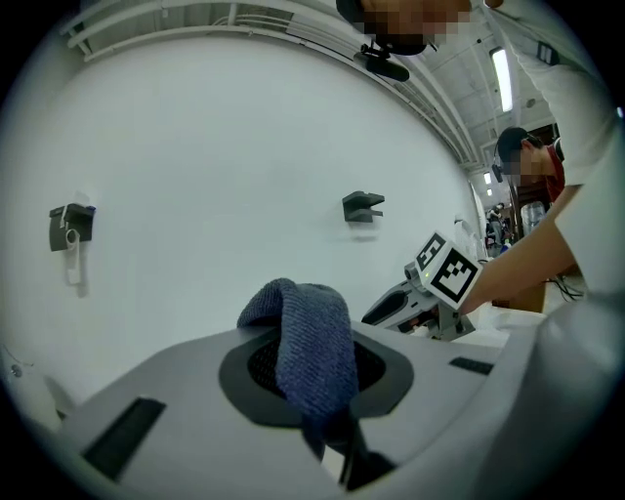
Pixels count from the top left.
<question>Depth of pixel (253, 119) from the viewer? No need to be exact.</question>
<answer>45 centimeters</answer>
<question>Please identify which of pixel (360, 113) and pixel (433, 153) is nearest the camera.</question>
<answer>Pixel (360, 113)</answer>
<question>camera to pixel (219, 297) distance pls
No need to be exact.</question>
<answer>38 centimeters</answer>
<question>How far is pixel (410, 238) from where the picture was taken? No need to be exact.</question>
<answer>81 centimeters</answer>
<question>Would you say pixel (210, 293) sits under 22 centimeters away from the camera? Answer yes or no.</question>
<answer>No</answer>
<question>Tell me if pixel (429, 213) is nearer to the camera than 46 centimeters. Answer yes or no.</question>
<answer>No</answer>
